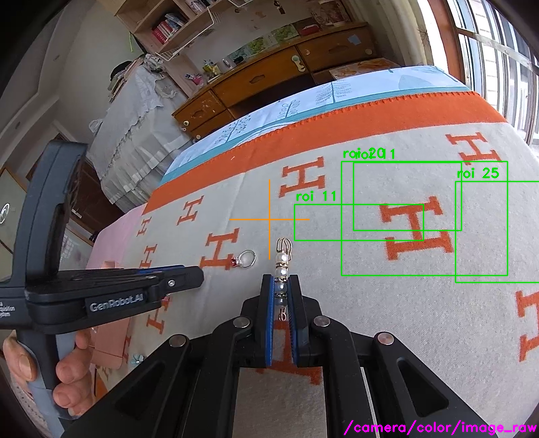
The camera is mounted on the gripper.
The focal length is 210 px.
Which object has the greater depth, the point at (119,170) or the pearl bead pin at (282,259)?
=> the point at (119,170)
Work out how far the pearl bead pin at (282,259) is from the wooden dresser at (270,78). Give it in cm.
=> 114.1 cm
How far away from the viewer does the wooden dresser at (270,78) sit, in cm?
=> 90.5 cm
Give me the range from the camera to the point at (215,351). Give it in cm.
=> 6.0 cm
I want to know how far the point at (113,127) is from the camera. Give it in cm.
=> 131.8 cm
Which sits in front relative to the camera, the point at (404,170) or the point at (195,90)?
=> the point at (404,170)
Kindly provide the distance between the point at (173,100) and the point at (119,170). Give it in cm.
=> 103.0 cm
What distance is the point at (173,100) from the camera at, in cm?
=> 125.9 cm
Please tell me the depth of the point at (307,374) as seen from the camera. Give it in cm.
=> 11.2 cm
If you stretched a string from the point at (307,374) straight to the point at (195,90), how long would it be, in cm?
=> 185.0 cm
